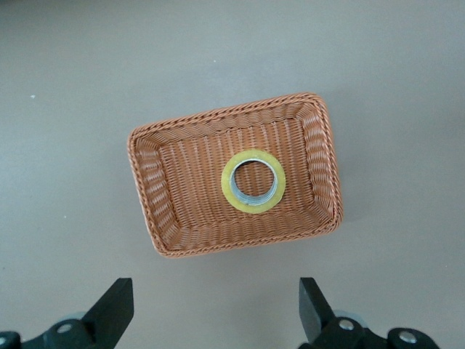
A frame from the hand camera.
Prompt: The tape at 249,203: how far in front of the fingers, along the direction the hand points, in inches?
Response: 13.4 in

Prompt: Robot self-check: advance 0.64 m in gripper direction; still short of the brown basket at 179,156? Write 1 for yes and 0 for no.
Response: 0

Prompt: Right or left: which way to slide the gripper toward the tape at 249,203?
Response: right

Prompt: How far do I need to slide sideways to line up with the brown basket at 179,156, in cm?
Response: left: 9.5 cm

